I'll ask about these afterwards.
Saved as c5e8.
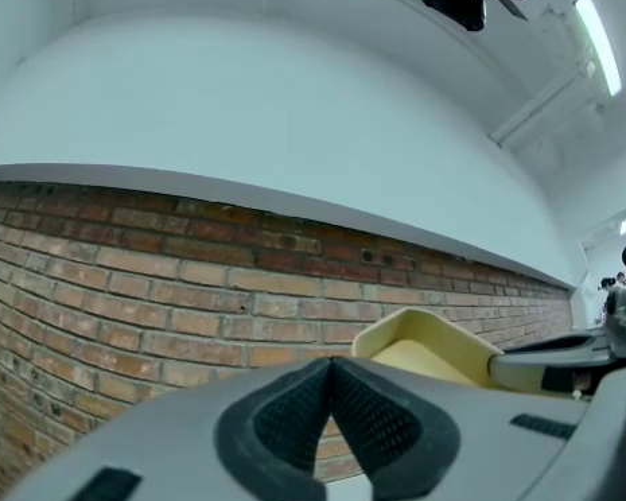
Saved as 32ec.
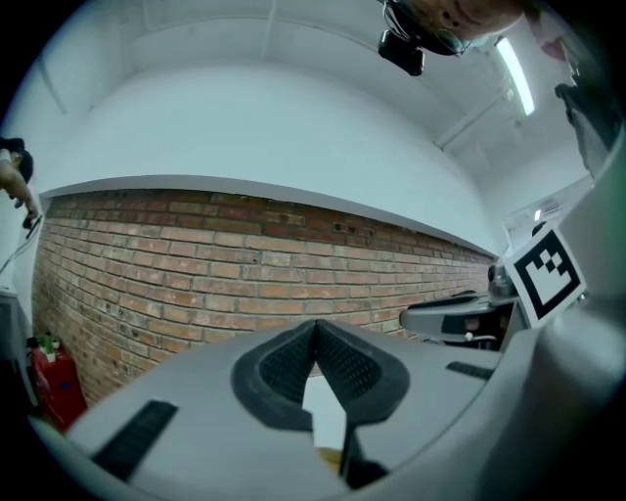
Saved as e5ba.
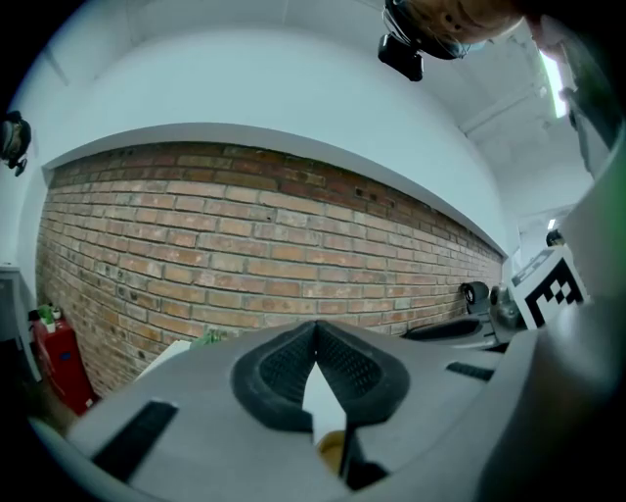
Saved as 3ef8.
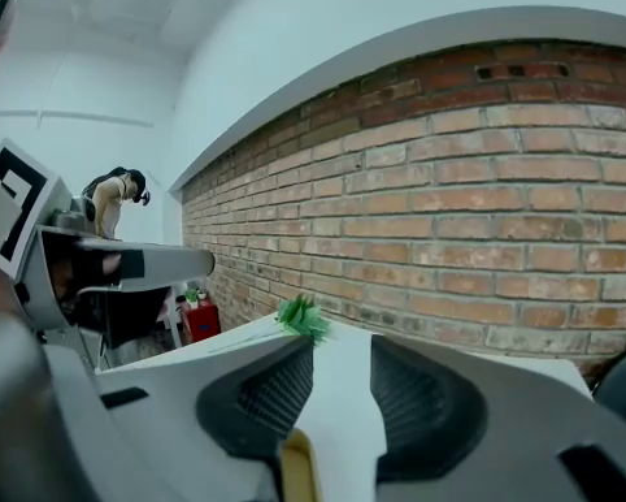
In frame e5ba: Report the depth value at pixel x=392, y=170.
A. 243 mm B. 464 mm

B

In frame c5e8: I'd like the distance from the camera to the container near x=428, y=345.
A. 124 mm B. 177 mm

B

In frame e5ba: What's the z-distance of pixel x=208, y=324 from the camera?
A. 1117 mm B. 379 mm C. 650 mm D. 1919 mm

B

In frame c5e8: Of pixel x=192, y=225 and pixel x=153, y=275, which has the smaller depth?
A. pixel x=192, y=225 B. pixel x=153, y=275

B

